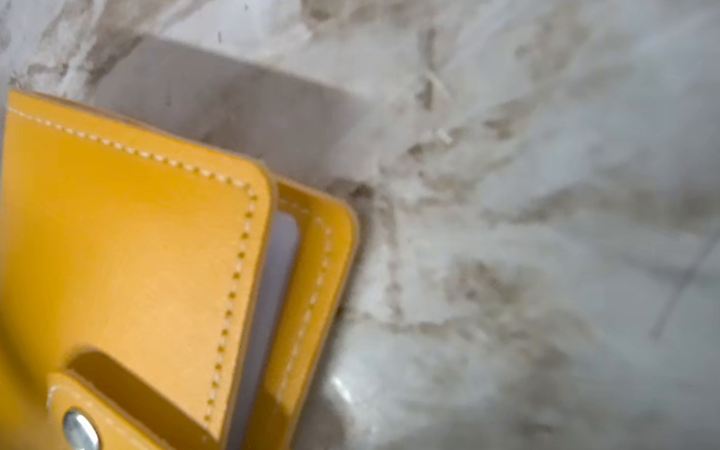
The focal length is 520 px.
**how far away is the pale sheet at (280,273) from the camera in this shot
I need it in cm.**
Approx. 8.0 cm

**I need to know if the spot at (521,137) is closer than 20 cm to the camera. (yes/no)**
Yes

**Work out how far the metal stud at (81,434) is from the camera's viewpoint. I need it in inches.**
Approx. 3.2 in

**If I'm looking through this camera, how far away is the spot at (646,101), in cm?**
Approx. 7.2 cm

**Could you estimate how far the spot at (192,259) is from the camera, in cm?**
Approx. 7.5 cm

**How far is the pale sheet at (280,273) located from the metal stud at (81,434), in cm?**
Approx. 4.6 cm

